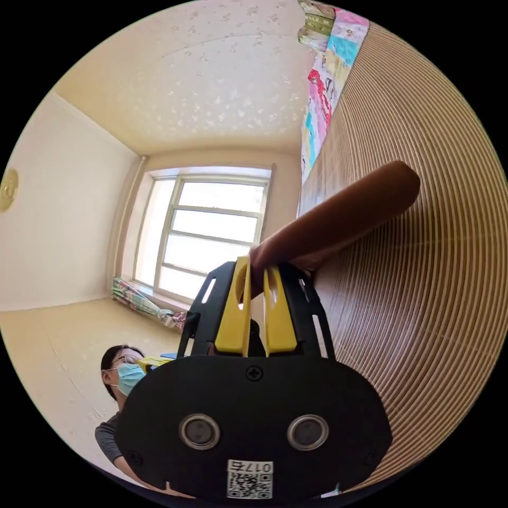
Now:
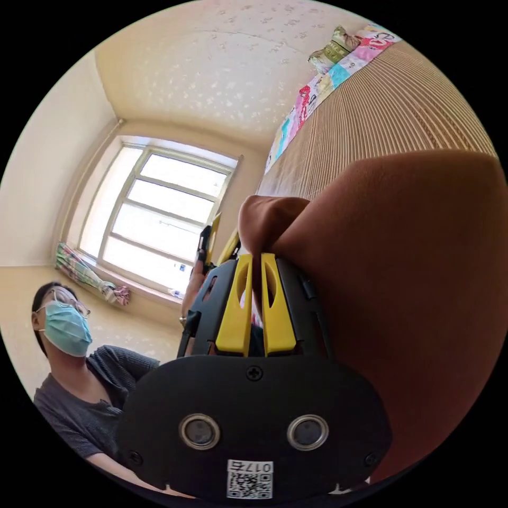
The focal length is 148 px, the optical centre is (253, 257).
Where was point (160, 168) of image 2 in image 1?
[196, 194]
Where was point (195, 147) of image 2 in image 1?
[224, 166]
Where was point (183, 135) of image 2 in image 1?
[209, 157]
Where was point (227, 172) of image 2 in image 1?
[264, 183]
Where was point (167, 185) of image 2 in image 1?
[207, 210]
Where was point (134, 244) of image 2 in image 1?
[186, 271]
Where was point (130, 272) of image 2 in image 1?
[187, 298]
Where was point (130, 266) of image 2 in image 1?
[186, 292]
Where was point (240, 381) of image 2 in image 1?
on the gripper
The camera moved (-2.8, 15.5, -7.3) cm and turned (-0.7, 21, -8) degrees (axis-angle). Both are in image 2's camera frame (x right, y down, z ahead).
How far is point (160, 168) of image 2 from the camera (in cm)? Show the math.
In image 1: (196, 194)
Lens distortion: too large to triangulate
Depth by eye ≈ 156.5 cm
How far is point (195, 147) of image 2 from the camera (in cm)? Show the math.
In image 1: (224, 166)
Lens distortion: too large to triangulate
Depth by eye ≈ 147.0 cm
